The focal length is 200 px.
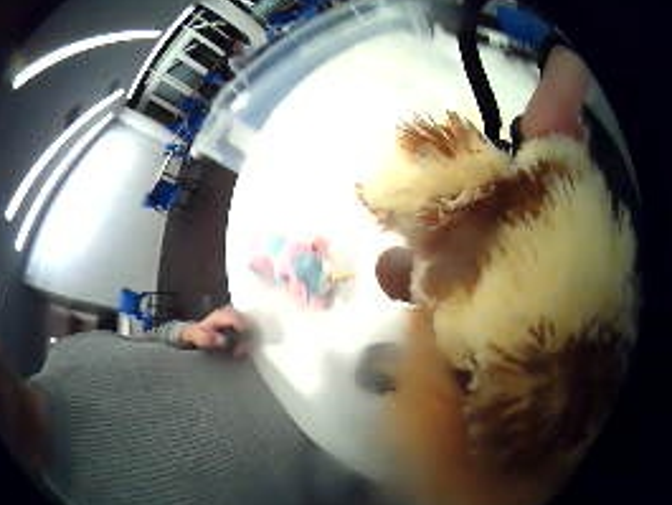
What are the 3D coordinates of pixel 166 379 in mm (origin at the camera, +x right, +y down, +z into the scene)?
(-217, 169, 166)

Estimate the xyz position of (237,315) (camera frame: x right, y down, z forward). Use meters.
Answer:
(-0.164, 0.107, 0.293)

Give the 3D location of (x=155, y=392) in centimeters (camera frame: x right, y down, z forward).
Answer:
(-21.0, 17.0, 13.8)

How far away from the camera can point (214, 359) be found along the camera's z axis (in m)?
0.257

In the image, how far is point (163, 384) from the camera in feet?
0.510

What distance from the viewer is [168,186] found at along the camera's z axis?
217.6cm

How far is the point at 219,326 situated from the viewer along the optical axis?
284 millimetres

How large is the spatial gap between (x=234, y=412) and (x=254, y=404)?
31 millimetres

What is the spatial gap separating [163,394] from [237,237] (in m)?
0.339

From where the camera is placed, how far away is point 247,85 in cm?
37.5

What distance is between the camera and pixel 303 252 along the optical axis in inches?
8.85

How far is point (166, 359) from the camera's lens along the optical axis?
0.201 m

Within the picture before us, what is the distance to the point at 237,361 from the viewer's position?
275 mm

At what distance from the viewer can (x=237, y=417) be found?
0.167 m
